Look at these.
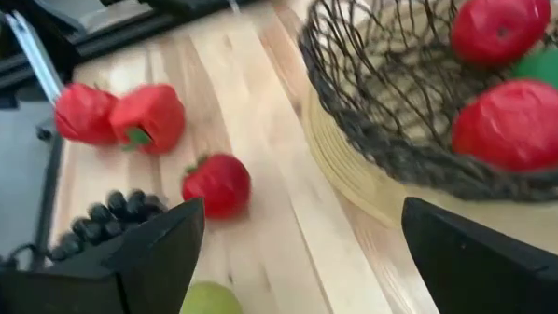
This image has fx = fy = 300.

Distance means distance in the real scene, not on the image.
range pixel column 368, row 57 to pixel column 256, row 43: 17.5 centimetres.
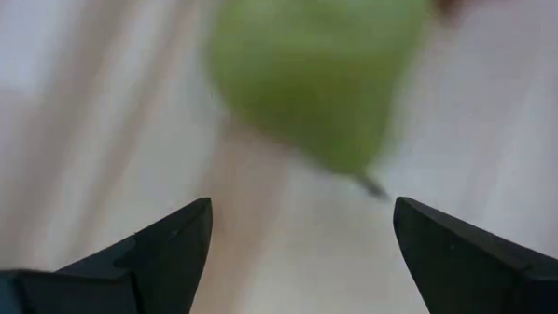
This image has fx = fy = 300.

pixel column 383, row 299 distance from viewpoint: 14.5 centimetres.
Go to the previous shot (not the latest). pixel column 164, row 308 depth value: 7.8 centimetres.
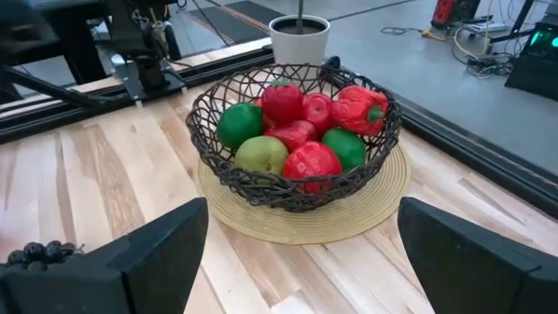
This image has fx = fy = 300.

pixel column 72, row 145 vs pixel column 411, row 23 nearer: Pixel column 72, row 145.
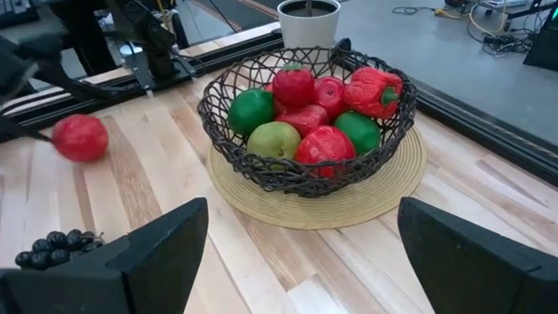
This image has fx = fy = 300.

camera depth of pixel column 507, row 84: 220.0 centimetres.
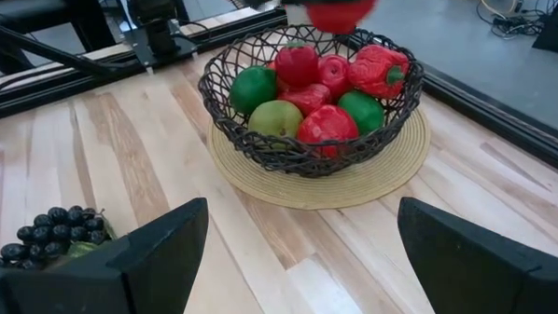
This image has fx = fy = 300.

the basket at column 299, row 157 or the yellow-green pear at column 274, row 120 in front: The basket.
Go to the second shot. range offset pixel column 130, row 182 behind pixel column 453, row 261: 6.6 centimetres.
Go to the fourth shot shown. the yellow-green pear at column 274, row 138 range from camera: 42.4 centimetres.
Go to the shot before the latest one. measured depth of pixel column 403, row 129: 38.3 centimetres.
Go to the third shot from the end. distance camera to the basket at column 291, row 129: 46.5 centimetres.
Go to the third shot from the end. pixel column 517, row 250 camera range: 6.6 centimetres.
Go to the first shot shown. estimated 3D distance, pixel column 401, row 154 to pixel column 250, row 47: 33.7 centimetres.
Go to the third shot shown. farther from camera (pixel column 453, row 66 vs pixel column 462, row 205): Pixel column 453, row 66.
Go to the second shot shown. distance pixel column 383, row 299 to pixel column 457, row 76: 11.5 centimetres.
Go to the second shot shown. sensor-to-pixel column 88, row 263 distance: 6.1 centimetres.
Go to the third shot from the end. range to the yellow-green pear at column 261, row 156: 42.6 centimetres.
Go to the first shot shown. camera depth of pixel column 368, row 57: 39.4 centimetres.
